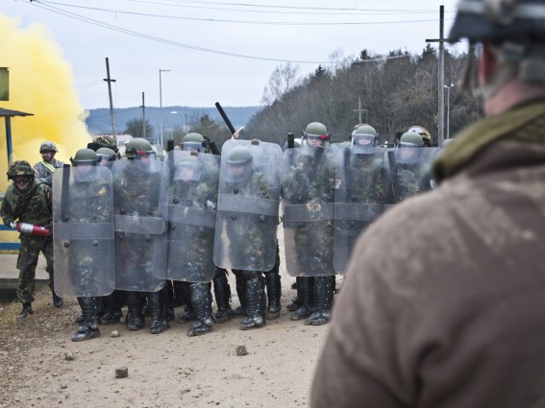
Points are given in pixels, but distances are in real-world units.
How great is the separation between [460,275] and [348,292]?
0.21m

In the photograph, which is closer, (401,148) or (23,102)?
(401,148)

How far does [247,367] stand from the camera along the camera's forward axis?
674 centimetres

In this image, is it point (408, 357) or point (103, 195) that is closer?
point (408, 357)

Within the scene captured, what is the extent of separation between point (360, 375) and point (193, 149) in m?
7.48

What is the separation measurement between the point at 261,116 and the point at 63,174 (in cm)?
5583

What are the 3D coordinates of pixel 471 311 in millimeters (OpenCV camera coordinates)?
(309, 167, 1159)

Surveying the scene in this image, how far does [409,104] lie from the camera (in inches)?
1820

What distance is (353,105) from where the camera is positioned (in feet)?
163

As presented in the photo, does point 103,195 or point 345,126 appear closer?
point 103,195

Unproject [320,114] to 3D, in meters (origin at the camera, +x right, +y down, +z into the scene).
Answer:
(3.27, -6.09, 50.83)

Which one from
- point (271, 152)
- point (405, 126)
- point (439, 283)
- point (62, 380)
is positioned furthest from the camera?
point (405, 126)

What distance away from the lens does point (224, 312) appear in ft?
28.6

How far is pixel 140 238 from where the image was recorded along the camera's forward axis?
8.21m

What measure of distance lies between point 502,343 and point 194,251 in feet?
23.1

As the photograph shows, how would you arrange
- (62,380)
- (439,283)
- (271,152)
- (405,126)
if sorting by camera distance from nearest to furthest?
(439,283)
(62,380)
(271,152)
(405,126)

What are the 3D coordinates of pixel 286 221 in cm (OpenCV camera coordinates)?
(16, 19, 822)

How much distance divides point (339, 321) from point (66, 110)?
88.4ft

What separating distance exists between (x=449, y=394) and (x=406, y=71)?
52.7m

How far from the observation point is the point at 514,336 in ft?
3.74

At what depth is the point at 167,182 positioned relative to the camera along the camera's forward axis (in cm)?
813

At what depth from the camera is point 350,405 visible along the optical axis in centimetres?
128

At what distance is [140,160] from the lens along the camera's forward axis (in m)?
8.32
